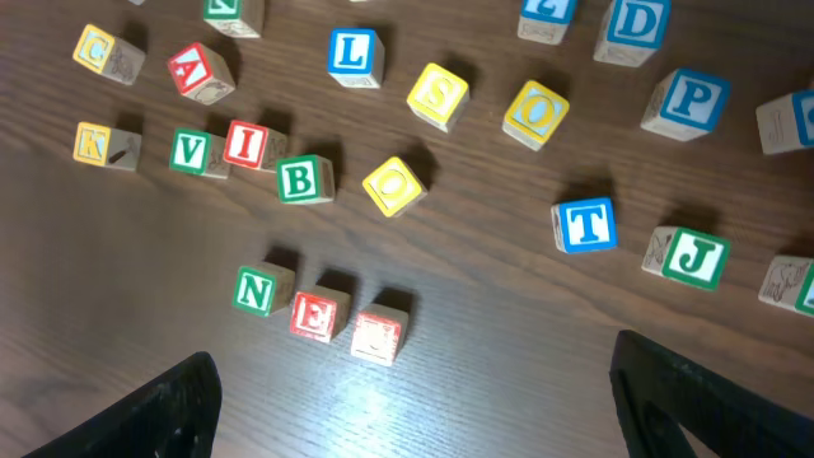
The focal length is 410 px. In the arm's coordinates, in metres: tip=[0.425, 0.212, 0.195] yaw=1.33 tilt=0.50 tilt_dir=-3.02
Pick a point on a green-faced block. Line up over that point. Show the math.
Green-faced block: pixel (700, 249)
Where the gripper would land: (457, 287)
Gap right in the picture ~ 0.140 m
Gap up in the picture ~ 0.028 m
Picture right, in the arm's axes = (cos(yaw), sin(yaw)) = (cos(1.33), sin(1.33)) = (0.238, 0.971)
Picture up, in the arm's axes = (-sin(yaw), cos(yaw)) = (-0.971, 0.238)
Move = gap right * picture right + gap up * picture up = 0.140 * (0.238, 0.971) + 0.028 * (-0.971, 0.238) = (0.006, 0.143) m
New position = tip + move = (0.425, 0.212) + (0.006, 0.143) = (0.431, 0.355) m
Length of the move = sqrt(0.006**2 + 0.143**2) = 0.143 m
Lined up already (within 0.02 m)? 0.143 >= 0.02, so no
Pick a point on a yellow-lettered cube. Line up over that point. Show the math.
Yellow-lettered cube: pixel (394, 188)
Where the gripper would land: (457, 287)
Gap right in the picture ~ -0.039 m
Gap up in the picture ~ 0.066 m
Picture right, in the arm's axes = (cos(yaw), sin(yaw)) = (cos(1.33), sin(1.33)) = (0.238, 0.971)
Picture up, in the arm's axes = (-sin(yaw), cos(yaw)) = (-0.971, 0.238)
Move = gap right * picture right + gap up * picture up = -0.039 * (0.238, 0.971) + 0.066 * (-0.971, 0.238) = (-0.073, -0.022) m
New position = tip + move = (0.425, 0.212) + (-0.073, -0.022) = (0.352, 0.190) m
Length of the move = sqrt((-0.073)**2 + (-0.022)**2) = 0.076 m
Lined up already (within 0.02 m)? 0.076 >= 0.02, so no
